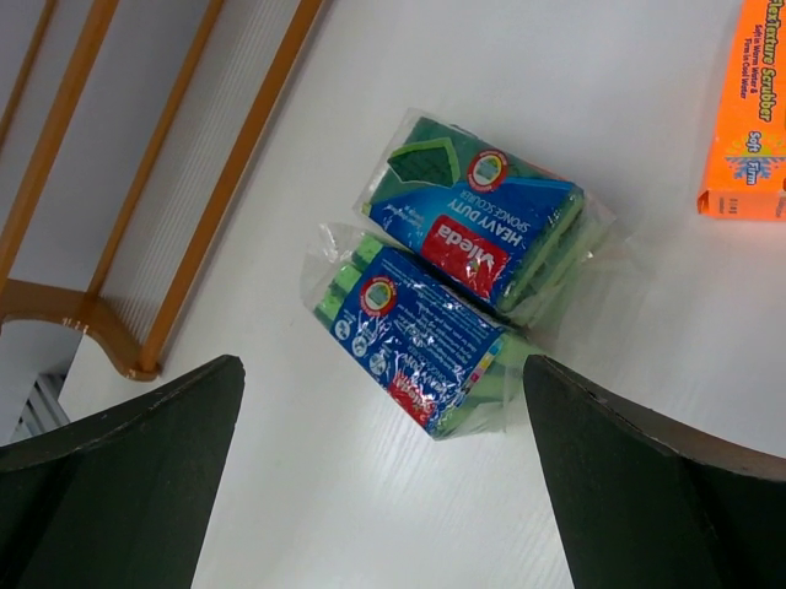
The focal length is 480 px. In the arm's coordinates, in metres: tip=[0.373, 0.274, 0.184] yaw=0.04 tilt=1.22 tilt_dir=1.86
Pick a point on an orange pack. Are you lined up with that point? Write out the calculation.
Orange pack: pixel (743, 184)
Going straight down, the gripper lands at: (517, 391)
Gap right in the image ~ 0.111 m
Gap up in the image ~ 0.084 m
Image right, in the arm's axes = (cos(yaw), sin(yaw)) = (cos(0.04), sin(0.04)) = (0.999, 0.040)
Image up, in the arm's axes = (-sin(yaw), cos(yaw)) = (-0.040, 0.999)
Move = gap right * image right + gap up * image up = 0.111 * (0.999, 0.040) + 0.084 * (-0.040, 0.999) = (0.108, 0.088) m
New position = tip + move = (0.373, 0.274) + (0.108, 0.088) = (0.481, 0.362) m
Length of the move = sqrt(0.108**2 + 0.088**2) = 0.139 m
Lined up (within 0.02 m)? 0.139 >= 0.02, so no
